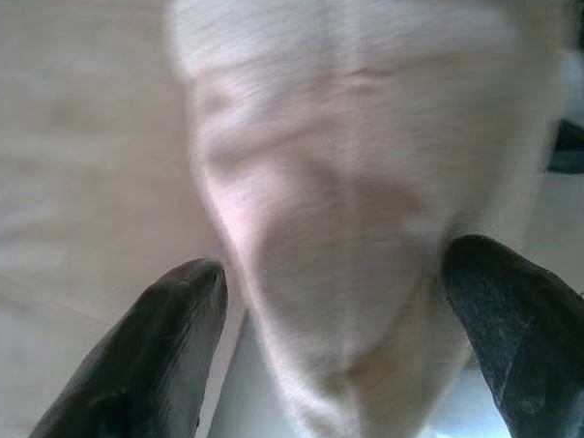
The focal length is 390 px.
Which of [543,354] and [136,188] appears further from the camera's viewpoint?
[136,188]

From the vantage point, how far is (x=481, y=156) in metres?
0.096

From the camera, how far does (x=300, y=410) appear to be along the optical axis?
0.337ft

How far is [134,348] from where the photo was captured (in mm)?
63

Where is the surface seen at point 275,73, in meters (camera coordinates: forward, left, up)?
(0.090, 0.004, 0.033)

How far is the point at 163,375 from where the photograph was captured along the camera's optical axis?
62 mm

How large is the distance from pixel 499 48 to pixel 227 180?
70 mm

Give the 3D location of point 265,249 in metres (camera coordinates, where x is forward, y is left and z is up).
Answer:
(0.094, 0.006, -0.008)

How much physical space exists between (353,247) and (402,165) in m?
0.022

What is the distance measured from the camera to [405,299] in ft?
0.319

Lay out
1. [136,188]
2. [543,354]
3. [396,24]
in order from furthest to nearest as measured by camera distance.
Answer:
[136,188]
[396,24]
[543,354]

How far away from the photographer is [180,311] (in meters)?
0.073

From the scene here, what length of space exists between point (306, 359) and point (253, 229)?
35 mm

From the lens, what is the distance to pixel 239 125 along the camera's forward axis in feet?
0.318

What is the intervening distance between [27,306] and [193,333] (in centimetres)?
33.1

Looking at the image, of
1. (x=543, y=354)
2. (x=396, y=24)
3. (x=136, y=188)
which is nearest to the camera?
(x=543, y=354)

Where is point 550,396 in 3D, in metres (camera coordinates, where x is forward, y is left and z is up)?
(0.063, -0.042, -0.029)

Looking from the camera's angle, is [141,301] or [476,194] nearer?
[141,301]

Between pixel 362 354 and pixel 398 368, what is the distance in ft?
0.036

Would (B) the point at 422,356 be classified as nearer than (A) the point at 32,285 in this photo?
Yes

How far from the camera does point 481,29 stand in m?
0.085

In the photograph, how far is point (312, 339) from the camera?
0.314 feet

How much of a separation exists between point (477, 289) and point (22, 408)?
363 mm
